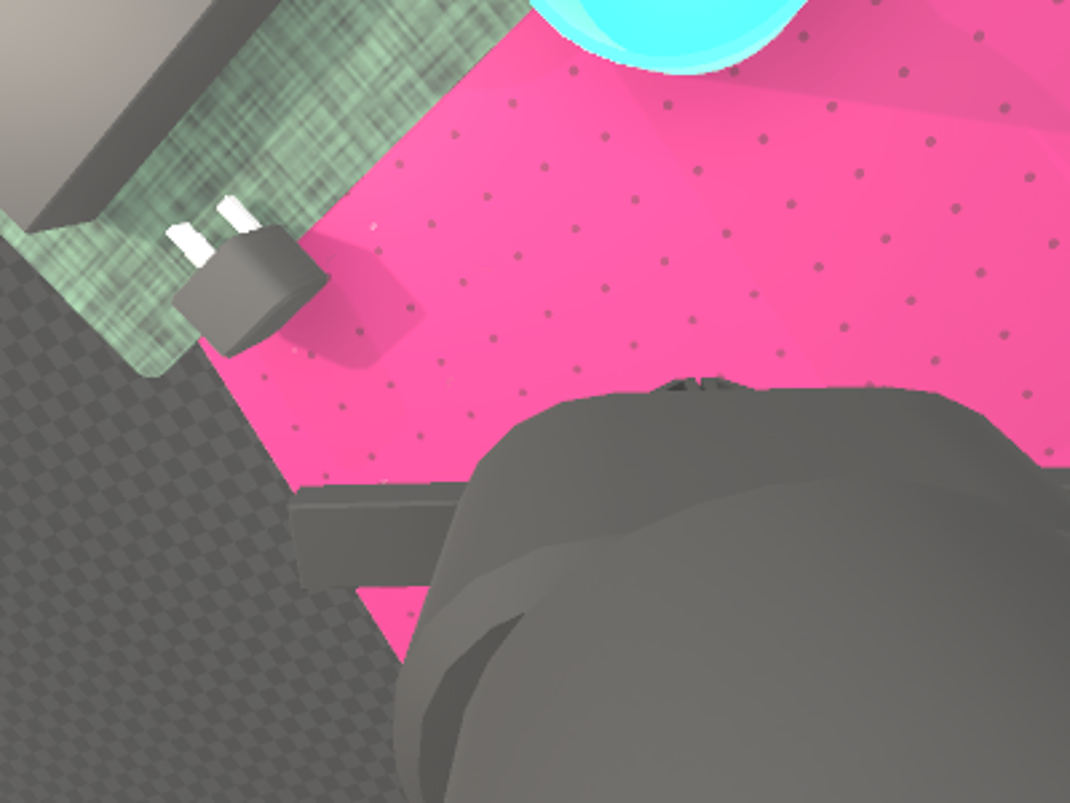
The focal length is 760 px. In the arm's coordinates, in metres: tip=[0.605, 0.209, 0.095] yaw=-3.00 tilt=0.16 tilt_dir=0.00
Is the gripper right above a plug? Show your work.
Plug: at (244, 282)
Going straight down, the gripper lands at: (712, 261)
Gap right in the image ≈ -0.162 m
Gap up in the image ≈ -0.001 m
Image right, in the arm's axes = (cos(yaw), sin(yaw)) = (cos(-3.00), sin(-3.00)) = (-0.990, -0.141)
Image up, in the arm's axes = (-sin(yaw), cos(yaw)) = (0.141, -0.990)
Move = gap right × image right + gap up × image up = -0.162 × (-0.990, -0.141) + (-0.001) × (0.141, -0.990) = (0.160, 0.024) m
Goal = tip + move = (0.605, 0.209) + (0.160, 0.024) = (0.765, 0.233) m
Distance to move = √(0.160² + 0.024²) = 0.162 m
Lined up (within 0.02 m)? 0.162 ≥ 0.02, so no
